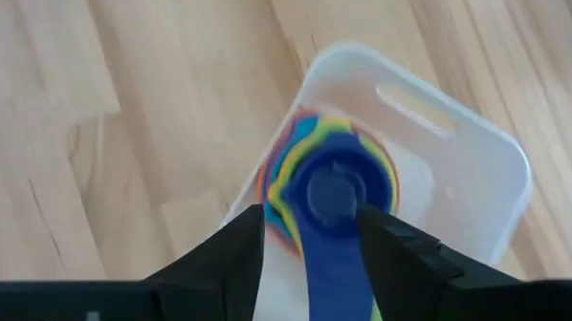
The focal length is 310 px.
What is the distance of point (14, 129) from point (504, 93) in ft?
1.277

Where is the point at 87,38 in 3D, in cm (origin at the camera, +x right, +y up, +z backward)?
(-15.0, 9.2, -23.5)

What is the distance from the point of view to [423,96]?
0.258 m

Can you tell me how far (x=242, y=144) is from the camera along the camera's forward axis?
239 mm

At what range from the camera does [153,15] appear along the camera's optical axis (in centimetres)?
24.1

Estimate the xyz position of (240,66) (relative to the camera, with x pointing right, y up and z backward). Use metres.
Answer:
(-0.036, 0.074, -0.245)

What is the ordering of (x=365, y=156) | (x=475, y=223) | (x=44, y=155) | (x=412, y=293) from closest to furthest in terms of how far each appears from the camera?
(x=412, y=293), (x=365, y=156), (x=44, y=155), (x=475, y=223)

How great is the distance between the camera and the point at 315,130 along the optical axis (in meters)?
0.176

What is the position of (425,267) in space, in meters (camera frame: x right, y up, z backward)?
(0.029, -0.023, -0.065)

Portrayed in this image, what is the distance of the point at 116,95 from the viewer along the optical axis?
0.765 ft

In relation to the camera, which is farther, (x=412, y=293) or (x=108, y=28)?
(x=108, y=28)

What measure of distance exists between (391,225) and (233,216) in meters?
0.161

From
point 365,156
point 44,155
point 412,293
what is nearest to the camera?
point 412,293

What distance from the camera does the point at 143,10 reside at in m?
0.241

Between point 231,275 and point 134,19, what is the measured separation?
24.4 cm

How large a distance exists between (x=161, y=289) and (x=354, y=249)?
136 millimetres

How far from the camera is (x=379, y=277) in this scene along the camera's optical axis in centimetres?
8.8

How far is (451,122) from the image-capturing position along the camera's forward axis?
259mm

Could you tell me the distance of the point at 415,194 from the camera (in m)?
0.248

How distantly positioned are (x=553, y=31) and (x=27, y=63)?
43.6 centimetres

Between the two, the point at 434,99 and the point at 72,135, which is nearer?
the point at 72,135

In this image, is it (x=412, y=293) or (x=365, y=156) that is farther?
(x=365, y=156)

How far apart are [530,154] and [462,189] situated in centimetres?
7.1
